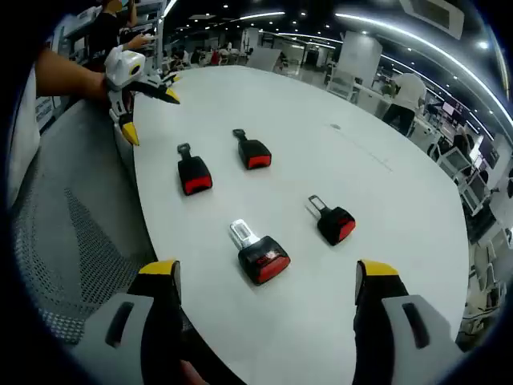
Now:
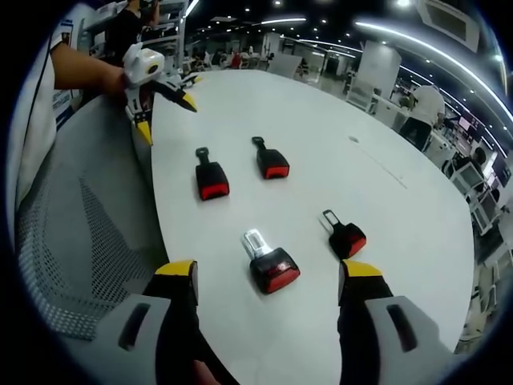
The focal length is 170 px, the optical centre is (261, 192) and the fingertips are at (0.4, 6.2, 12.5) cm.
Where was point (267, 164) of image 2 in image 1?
[249, 155]
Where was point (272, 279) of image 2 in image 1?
[262, 268]
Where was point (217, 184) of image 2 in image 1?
[200, 178]
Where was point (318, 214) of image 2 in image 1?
[304, 200]
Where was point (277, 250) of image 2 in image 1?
[265, 239]
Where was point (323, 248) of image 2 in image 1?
[311, 233]
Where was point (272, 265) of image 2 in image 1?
[261, 254]
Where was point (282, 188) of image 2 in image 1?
[265, 177]
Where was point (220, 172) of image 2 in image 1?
[202, 165]
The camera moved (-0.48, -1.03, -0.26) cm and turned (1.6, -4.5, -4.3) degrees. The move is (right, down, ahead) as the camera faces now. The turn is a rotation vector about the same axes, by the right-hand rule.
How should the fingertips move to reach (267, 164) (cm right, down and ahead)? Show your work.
Match in image 1: (249, 155)
Lens distortion: small
Without the rotation = (249, 155) rotated by (-1.6, 4.5, 4.3) degrees = (265, 160)
Shift in y = 160 − 164 = -4 px, too small to triangulate
Depth ≈ 33.2 cm
Right of the camera = (x − centre x) × depth ÷ focal length = (267 − 261) × 33.2 ÷ 170 = 1.2 cm
Down from the camera = (y − centre y) × depth ÷ focal length = (164 − 192) × 33.2 ÷ 170 = -5.5 cm
From the fingertips = (right, down, depth) − fingertips = (1.2, -5.5, 33.2) − (0.4, 6.2, 12.5) = (0.8, -11.7, 20.7) cm
Would the fingertips close on that exact spot? no
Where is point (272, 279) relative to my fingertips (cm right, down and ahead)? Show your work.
Match in image 1: (262, 268)
Lens distortion: small
Without the rotation = (262, 268) rotated by (-1.6, 4.5, 4.3) degrees = (269, 274)
Shift in y = 274 − 279 = -5 px, too small to triangulate
Depth ≈ 18.5 cm
Right of the camera ≈ 1.3 cm
Down from the camera ≈ 10.4 cm
From the fingertips = (right, down, depth) − fingertips = (1.3, 10.4, 18.5) − (0.4, 6.2, 12.5) = (0.9, 4.2, 6.0) cm
Would the fingertips close on that exact spot? no
